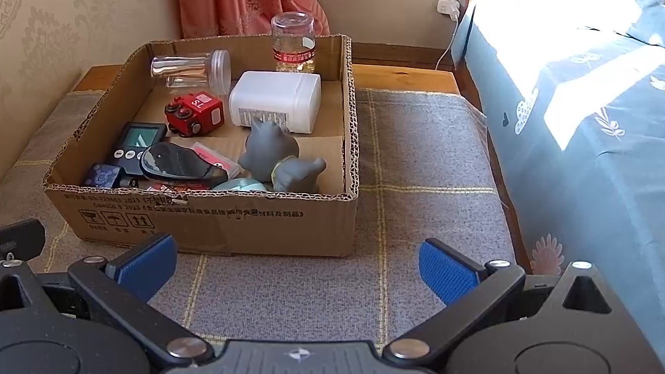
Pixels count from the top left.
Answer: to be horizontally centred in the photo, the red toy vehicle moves right.
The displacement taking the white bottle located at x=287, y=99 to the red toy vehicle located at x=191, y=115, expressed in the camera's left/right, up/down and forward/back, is 97 millimeters left, 14 millimeters down and 9 millimeters forward.
